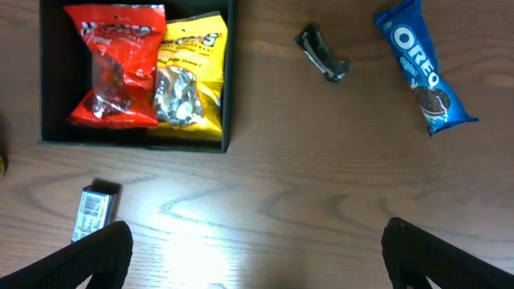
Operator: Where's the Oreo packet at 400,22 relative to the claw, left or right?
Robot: My answer: right.
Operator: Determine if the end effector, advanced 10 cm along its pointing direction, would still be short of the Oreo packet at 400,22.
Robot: Yes
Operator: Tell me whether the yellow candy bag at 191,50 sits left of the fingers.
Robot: Yes
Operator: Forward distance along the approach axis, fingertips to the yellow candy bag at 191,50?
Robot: Roughly 24 cm.
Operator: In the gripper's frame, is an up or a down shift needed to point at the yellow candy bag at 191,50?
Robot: The gripper should go up.
